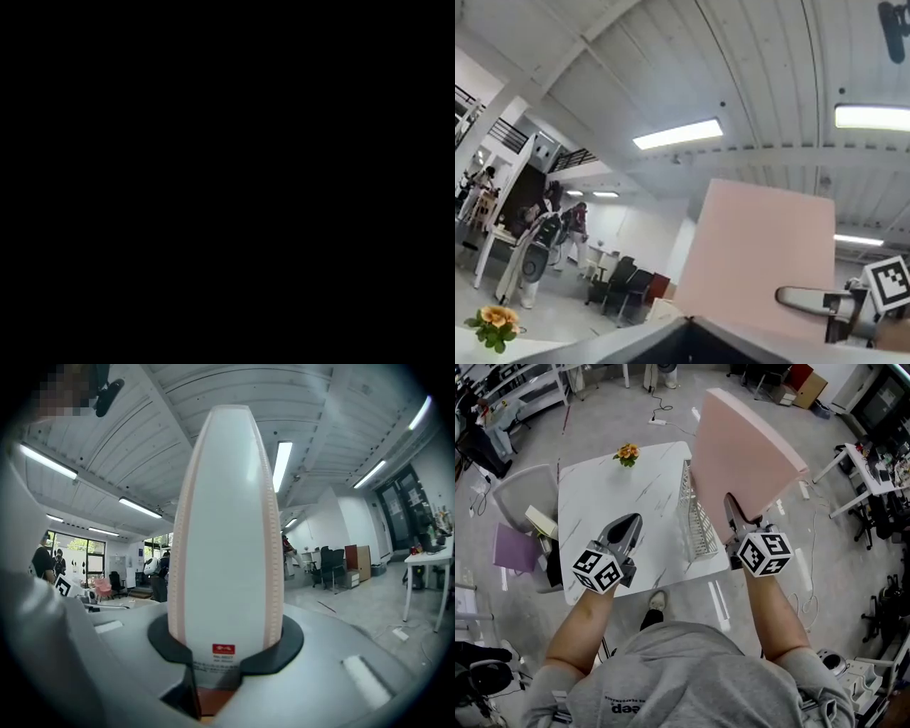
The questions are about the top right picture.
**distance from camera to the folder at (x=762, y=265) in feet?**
0.8 feet.

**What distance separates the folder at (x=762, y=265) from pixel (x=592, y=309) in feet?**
11.7 feet.

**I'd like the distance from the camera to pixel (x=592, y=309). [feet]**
8.7 feet.

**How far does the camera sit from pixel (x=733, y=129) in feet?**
7.7 feet.

